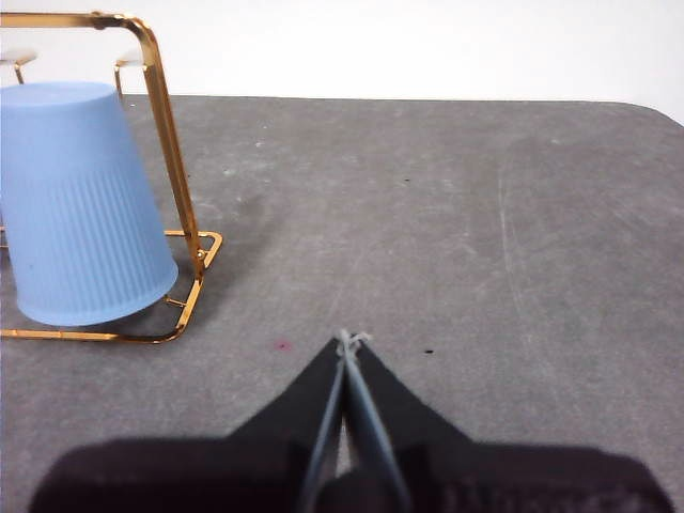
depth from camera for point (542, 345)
It's 29.6 centimeters away.
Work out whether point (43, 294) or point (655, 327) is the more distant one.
I'd go with point (655, 327).
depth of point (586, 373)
Roughly 27.8 centimeters from the viewpoint.
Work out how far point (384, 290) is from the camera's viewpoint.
Looks like 33.9 centimeters.
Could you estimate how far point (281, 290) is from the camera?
33.8 centimeters from the camera.
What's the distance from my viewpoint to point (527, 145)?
Around 56.6 centimeters.
